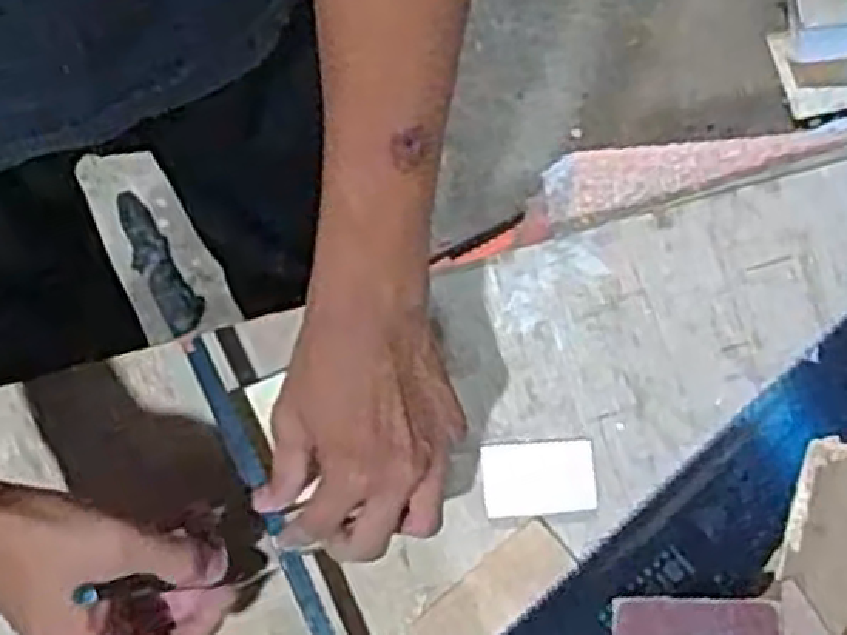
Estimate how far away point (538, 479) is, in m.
0.634
